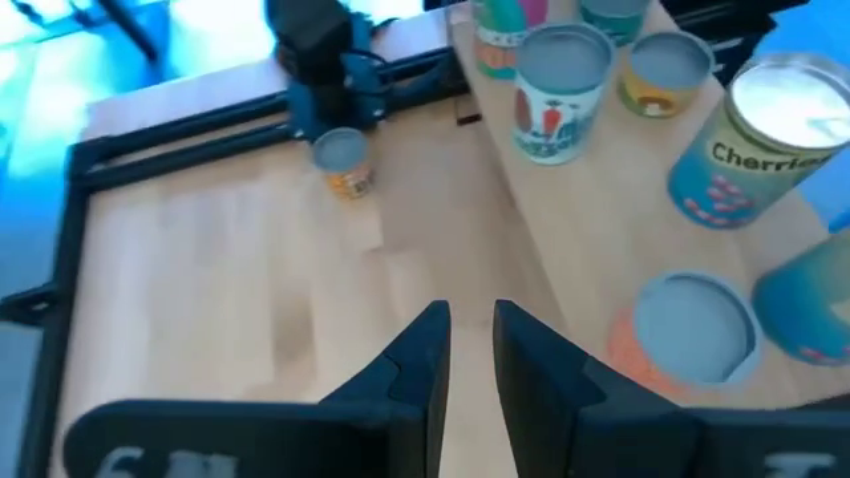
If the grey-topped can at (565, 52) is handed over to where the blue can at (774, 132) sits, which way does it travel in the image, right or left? right
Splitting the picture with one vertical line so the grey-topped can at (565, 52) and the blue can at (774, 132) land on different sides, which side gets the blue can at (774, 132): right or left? right
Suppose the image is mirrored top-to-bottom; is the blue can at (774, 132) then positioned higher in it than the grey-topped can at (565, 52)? yes
